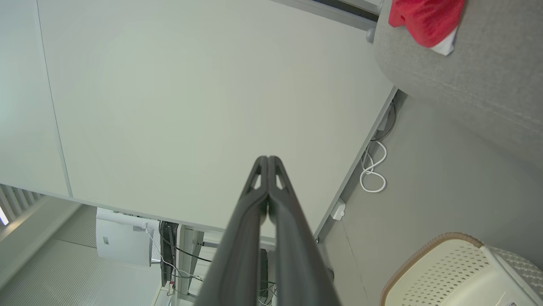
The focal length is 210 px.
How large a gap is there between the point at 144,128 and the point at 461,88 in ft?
2.83

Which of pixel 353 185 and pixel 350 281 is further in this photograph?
pixel 353 185

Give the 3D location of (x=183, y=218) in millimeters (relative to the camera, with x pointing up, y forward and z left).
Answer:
(-320, 990, 412)

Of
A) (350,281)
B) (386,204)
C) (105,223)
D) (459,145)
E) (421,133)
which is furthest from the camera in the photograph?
(105,223)

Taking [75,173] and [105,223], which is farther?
[105,223]

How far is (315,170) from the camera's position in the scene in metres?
0.86

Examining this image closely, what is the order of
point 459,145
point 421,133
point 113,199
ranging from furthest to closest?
point 113,199 > point 421,133 > point 459,145

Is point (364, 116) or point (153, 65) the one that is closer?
point (153, 65)

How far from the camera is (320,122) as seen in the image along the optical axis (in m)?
0.75

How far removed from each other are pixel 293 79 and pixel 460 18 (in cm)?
52.1

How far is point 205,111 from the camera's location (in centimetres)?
73.0

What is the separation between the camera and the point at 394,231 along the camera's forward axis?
65.5cm

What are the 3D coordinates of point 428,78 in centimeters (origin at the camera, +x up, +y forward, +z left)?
(8.9, 24.7, -19.5)

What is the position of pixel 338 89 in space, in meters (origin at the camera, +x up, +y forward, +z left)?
(0.211, 0.696, -0.234)

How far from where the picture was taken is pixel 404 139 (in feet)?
2.30

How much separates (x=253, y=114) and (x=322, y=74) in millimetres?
266

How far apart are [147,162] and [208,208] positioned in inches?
12.86

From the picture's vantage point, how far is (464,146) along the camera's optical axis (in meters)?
0.49

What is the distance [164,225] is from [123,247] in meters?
0.45

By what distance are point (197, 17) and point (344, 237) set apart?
1.00 metres

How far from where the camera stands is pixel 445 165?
53.6 cm

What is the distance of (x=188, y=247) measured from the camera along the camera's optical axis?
1.26 m

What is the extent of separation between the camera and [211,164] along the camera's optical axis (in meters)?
0.84
